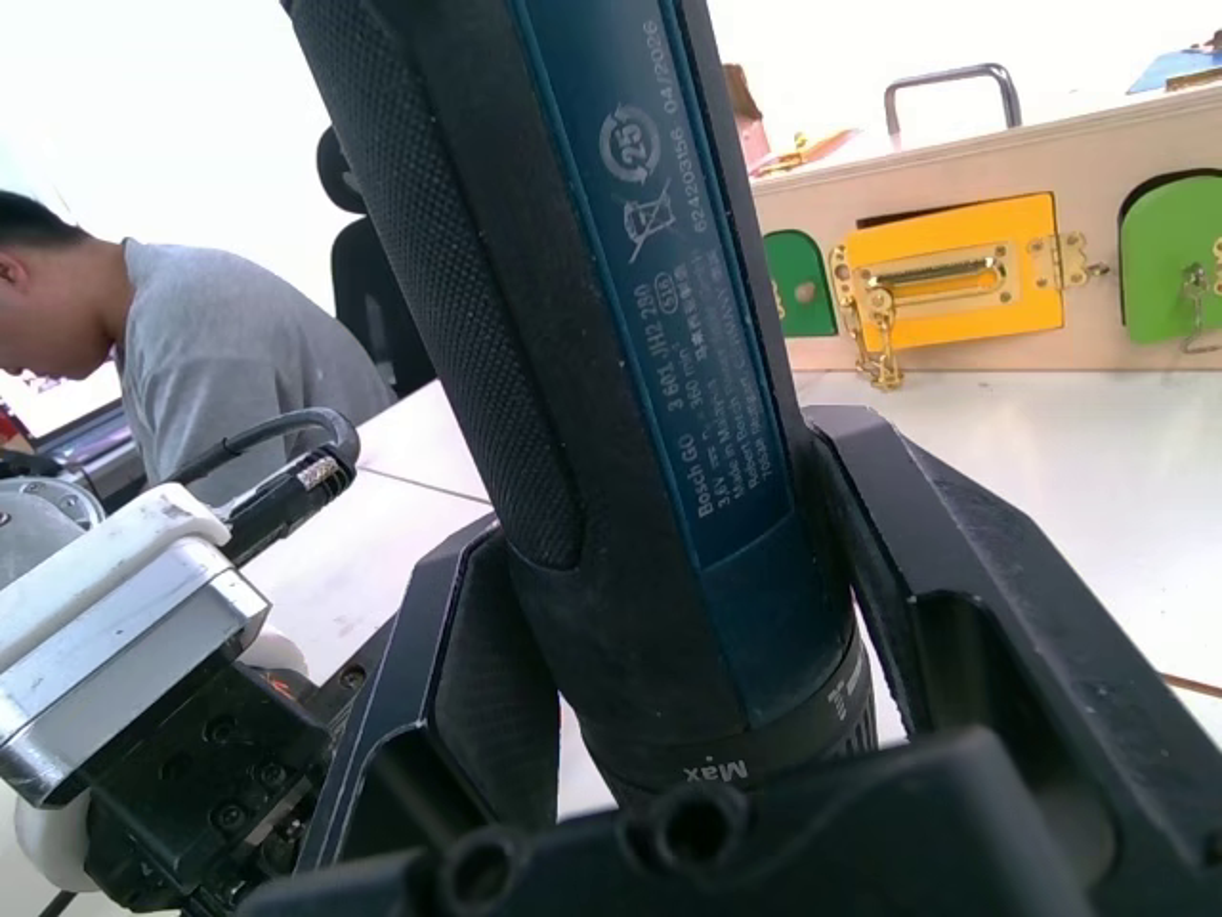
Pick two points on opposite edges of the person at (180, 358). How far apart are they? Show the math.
Physical size ~ 28.9 cm
Endpoints: (147, 479), (211, 249)
Size in pixels = sqrt((211 - 147)**2 + (479 - 249)**2) = 239 px
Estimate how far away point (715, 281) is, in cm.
6.3
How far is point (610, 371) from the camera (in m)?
0.061
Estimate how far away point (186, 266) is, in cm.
86.7
